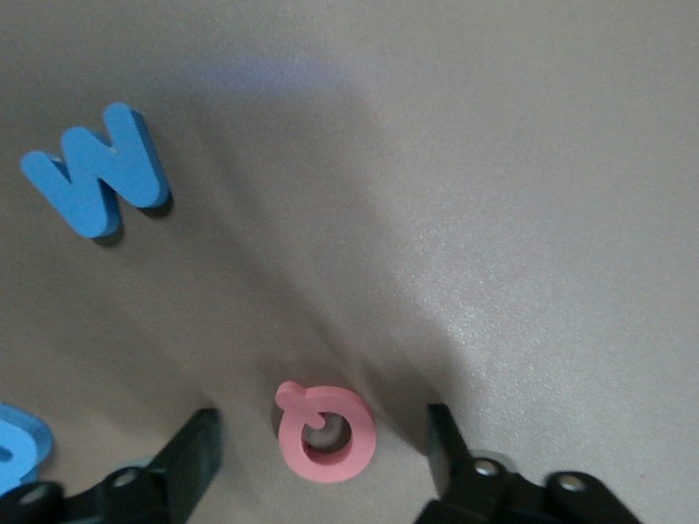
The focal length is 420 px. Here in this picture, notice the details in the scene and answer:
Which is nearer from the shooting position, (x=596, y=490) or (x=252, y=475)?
(x=596, y=490)

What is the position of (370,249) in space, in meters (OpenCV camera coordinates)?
(0.006, -0.005, 0.142)

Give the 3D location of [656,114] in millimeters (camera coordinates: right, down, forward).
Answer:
(102, -50, 140)

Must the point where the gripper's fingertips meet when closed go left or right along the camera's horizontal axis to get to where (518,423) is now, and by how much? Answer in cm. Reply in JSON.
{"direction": "right", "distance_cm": 7.0}

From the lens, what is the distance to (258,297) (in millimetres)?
143

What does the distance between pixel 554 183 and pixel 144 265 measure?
0.14 m

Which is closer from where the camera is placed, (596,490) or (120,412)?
(596,490)

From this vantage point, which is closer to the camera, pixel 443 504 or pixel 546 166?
pixel 443 504

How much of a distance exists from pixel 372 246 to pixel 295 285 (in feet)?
0.10

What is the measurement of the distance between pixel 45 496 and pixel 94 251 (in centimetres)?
7.3

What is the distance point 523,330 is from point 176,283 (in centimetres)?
12.0

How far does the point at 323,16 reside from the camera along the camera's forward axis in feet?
0.44

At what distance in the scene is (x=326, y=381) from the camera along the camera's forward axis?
0.15 m

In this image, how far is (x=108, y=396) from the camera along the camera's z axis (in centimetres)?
14.5

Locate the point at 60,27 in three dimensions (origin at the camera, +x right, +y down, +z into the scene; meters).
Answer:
(-0.092, -0.075, 0.132)

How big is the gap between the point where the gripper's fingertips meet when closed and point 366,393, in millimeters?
27

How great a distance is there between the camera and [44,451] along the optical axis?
0.473 ft

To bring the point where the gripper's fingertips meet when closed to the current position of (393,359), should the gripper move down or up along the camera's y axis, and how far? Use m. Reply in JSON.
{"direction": "up", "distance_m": 0.027}

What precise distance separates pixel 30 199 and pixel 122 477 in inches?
3.74

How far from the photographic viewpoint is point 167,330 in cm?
14.3

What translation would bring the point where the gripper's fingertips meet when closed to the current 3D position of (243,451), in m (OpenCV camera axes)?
(-0.028, 0.007, -0.015)

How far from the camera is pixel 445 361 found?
14.7cm

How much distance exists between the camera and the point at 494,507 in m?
0.09

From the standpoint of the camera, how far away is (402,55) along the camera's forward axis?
0.14 metres

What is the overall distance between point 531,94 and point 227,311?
12.4 centimetres
